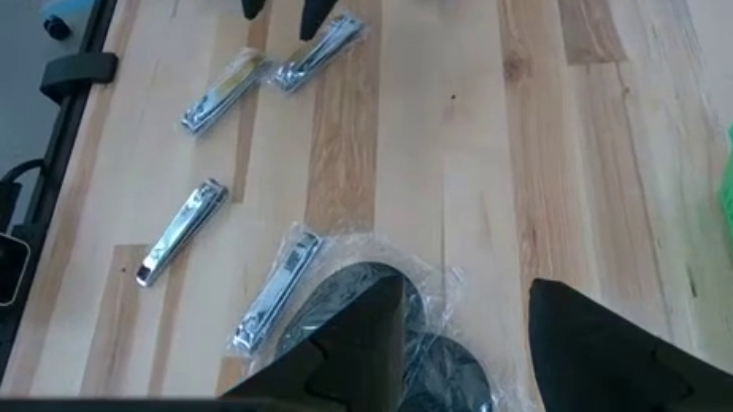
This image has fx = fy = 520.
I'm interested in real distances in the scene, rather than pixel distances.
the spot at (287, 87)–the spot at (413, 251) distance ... 15.6 centimeters
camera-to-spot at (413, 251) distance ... 31.3 centimeters
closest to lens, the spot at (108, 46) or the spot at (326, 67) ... the spot at (326, 67)
